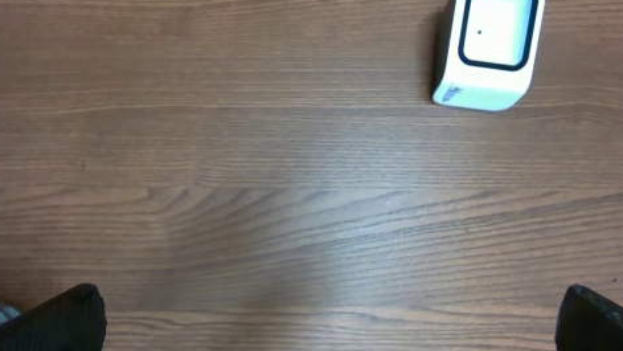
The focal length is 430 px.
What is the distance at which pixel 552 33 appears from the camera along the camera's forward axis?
1.625ft

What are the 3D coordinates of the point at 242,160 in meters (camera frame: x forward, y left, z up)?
(0.465, 0.074, 0.016)

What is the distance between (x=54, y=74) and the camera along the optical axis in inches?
18.69

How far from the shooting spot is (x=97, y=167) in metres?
0.461

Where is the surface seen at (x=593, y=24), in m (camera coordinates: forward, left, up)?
(0.499, -0.342, 0.183)

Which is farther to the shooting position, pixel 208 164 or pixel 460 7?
pixel 208 164

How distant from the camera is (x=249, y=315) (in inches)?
17.36

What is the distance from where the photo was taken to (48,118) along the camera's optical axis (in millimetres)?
467

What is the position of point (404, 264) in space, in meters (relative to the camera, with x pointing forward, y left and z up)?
(0.452, -0.097, -0.093)

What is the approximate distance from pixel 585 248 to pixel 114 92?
0.542 metres

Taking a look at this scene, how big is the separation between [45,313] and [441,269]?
0.420 metres

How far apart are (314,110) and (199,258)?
0.199 m

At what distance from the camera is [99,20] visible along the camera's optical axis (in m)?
0.486

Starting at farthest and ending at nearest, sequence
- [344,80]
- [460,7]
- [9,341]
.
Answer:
[344,80], [460,7], [9,341]

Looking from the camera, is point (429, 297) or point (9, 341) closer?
point (9, 341)

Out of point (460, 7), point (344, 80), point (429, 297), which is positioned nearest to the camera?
point (460, 7)

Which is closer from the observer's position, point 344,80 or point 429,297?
point 429,297

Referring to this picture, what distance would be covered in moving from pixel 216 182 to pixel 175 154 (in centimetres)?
5.4

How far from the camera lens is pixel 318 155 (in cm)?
46.7

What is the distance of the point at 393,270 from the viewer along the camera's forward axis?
45.0 cm

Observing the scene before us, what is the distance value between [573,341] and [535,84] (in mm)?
474

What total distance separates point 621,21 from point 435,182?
0.313m

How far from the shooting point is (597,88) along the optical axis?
0.486 m
